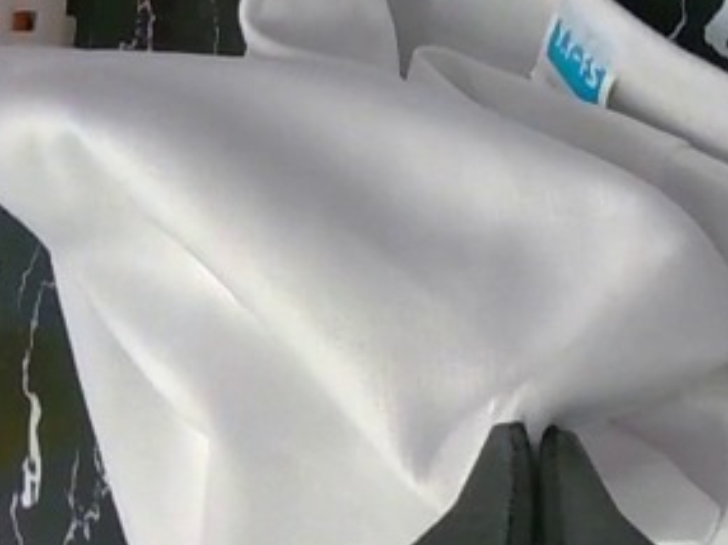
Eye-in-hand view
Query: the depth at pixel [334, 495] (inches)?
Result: 7.8 inches
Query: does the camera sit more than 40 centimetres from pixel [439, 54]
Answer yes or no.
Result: no
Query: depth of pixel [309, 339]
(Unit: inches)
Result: 6.6 inches
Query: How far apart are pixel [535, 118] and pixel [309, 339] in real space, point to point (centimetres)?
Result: 6.3 centimetres
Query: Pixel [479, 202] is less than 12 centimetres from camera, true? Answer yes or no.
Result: no
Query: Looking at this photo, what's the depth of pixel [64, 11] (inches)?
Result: 13.1 inches
